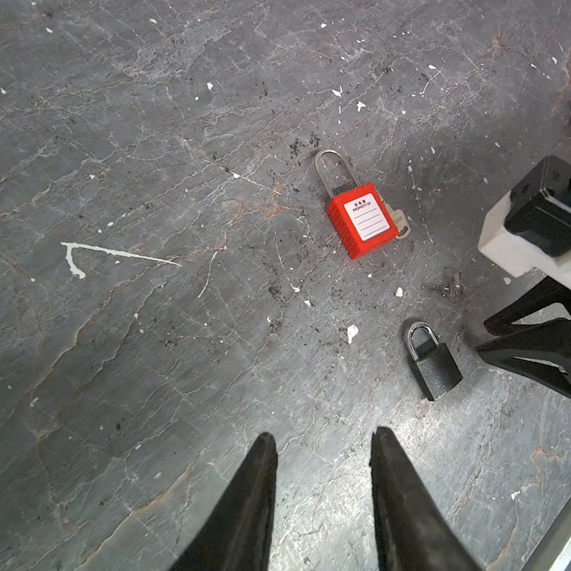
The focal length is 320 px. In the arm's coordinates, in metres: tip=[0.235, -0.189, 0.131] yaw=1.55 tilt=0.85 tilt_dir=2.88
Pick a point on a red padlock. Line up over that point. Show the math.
Red padlock: pixel (363, 220)
Where the gripper would land: (270, 425)
Gap right in the picture ~ 0.060 m
Gap up in the picture ~ 0.131 m
Picture right, in the arm's axes = (cos(yaw), sin(yaw)) = (cos(1.55), sin(1.55)) = (0.021, 1.000)
Picture up, in the arm's axes = (-sin(yaw), cos(yaw)) = (-1.000, 0.021)
Move = gap right * picture right + gap up * picture up = 0.060 * (0.021, 1.000) + 0.131 * (-1.000, 0.021) = (-0.130, 0.063) m
Goal = tip + move = (0.235, -0.189) + (-0.130, 0.063) = (0.105, -0.126) m
Length of the move = sqrt((-0.130)**2 + 0.063**2) = 0.144 m
Lined up before the move (within 0.02 m)? 0.144 >= 0.02, so no
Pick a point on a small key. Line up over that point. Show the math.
Small key: pixel (444, 288)
Where the gripper would land: (270, 425)
Gap right in the picture ~ 0.141 m
Gap up in the picture ~ 0.095 m
Picture right, in the arm's axes = (cos(yaw), sin(yaw)) = (cos(1.55), sin(1.55)) = (0.021, 1.000)
Picture up, in the arm's axes = (-sin(yaw), cos(yaw)) = (-1.000, 0.021)
Move = gap right * picture right + gap up * picture up = 0.141 * (0.021, 1.000) + 0.095 * (-1.000, 0.021) = (-0.092, 0.143) m
Goal = tip + move = (0.235, -0.189) + (-0.092, 0.143) = (0.143, -0.046) m
Length of the move = sqrt((-0.092)**2 + 0.143**2) = 0.170 m
Lined up before the move (within 0.02 m)? 0.170 >= 0.02, so no
